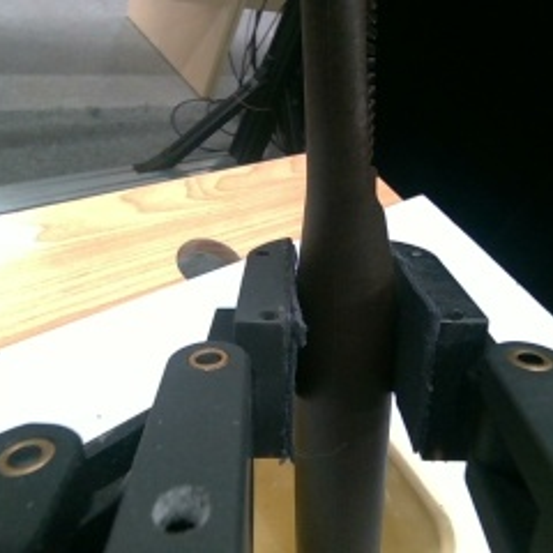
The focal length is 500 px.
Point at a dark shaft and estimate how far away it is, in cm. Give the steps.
Location: (344, 275)
Edges: (297, 276), (391, 277)
Size in pixels = √((391 - 297)² + (277 - 276)²) = 94 px
True size ≈ 1.7 cm
Depth = focal length × true size / size in pixels = 500 × 1.7 / 94 = 9.0 cm
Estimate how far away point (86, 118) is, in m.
1.47
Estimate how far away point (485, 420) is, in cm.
7.5
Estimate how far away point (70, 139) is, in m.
1.38
